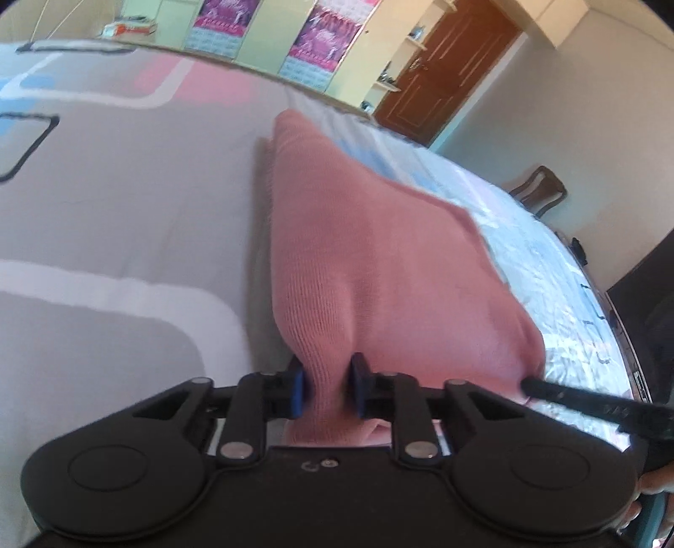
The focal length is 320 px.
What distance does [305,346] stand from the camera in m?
0.14

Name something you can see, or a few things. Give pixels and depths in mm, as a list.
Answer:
- bed [105,219]: 165 mm

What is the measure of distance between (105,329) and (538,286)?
0.60m

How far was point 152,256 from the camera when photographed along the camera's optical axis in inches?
6.73

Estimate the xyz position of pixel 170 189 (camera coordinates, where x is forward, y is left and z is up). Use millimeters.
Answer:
(208, 121, 72)

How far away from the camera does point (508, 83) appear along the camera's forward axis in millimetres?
2439

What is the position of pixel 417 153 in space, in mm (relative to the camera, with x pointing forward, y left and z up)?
(552, -167, 255)

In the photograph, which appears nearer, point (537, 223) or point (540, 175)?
point (537, 223)

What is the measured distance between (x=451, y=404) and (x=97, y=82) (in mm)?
464

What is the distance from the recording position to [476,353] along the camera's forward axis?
0.20 m

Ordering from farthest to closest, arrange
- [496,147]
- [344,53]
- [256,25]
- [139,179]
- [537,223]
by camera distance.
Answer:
1. [496,147]
2. [344,53]
3. [256,25]
4. [537,223]
5. [139,179]

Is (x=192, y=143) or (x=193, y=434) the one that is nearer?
(x=193, y=434)

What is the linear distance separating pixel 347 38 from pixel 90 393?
102.65 inches

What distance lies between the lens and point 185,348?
0.15 meters

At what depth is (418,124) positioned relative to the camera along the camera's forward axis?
3100mm

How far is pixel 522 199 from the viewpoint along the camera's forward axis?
2.27 meters

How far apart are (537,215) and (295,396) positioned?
2712 millimetres

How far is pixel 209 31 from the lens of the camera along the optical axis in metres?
1.58
